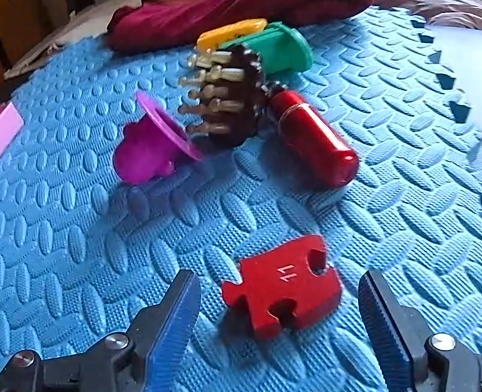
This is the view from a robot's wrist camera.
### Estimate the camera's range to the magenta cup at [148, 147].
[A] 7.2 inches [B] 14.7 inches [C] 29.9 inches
[A] 7.2 inches

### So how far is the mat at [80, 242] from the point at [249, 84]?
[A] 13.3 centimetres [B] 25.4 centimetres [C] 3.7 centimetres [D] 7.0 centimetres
[A] 13.3 centimetres

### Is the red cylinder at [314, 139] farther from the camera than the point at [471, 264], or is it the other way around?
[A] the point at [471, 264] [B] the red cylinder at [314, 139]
[B] the red cylinder at [314, 139]

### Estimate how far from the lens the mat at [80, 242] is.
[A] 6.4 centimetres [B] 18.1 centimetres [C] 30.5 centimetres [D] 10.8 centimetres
[B] 18.1 centimetres

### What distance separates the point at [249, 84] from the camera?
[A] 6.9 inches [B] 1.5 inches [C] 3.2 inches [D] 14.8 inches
[A] 6.9 inches

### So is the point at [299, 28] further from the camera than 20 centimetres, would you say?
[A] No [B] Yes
[B] Yes

